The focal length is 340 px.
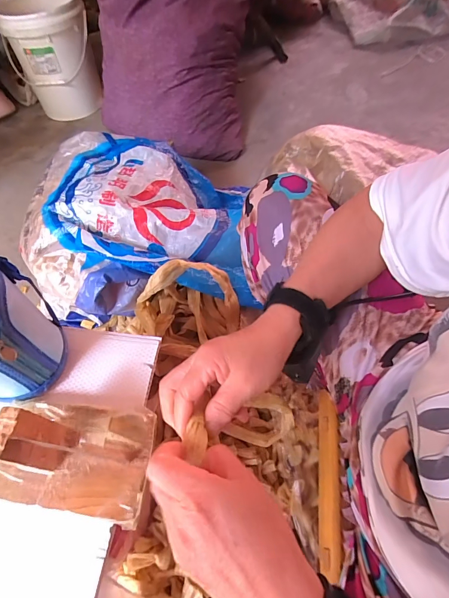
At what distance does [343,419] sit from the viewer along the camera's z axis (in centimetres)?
47.2

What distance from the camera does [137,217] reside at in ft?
2.165

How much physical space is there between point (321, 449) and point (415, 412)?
238mm

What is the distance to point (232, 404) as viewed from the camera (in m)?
0.285

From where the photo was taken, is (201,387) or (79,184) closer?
(201,387)

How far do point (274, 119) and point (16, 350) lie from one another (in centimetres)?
127.2

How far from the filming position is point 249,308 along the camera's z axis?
0.655 m

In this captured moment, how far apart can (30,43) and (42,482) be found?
4.353ft

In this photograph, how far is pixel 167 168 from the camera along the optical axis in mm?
771

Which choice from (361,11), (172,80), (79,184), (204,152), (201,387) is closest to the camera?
(201,387)

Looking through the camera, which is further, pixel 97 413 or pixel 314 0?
pixel 314 0

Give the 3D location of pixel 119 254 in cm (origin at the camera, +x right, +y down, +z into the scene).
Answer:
(-19.1, -8.1, 61.1)

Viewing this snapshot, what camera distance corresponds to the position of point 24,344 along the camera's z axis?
306 mm

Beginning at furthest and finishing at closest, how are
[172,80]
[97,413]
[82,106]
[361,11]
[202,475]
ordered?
[361,11] → [82,106] → [172,80] → [97,413] → [202,475]

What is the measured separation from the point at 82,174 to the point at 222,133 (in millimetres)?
572

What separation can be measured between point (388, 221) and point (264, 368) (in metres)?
0.188

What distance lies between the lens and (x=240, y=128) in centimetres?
116.1

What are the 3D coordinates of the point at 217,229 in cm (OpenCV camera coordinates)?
(-1.5, -14.4, 69.6)

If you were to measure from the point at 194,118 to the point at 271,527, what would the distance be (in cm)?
110.4

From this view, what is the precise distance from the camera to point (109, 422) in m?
0.323

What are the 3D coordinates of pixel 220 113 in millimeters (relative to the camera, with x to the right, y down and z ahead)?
(-15, -607, 1097)

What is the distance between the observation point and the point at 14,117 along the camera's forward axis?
1281 mm

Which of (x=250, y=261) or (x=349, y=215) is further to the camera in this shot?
(x=250, y=261)
